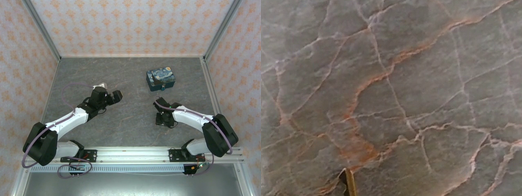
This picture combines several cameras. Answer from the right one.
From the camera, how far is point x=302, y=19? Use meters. roughly 0.077 meters
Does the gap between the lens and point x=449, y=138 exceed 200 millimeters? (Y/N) N
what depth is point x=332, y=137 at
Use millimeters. roughly 85 millimeters
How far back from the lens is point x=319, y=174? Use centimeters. roughly 8.8 centimeters
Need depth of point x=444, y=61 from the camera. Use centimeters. roughly 8.3 centimeters
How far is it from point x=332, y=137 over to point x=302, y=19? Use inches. roughly 1.3 inches
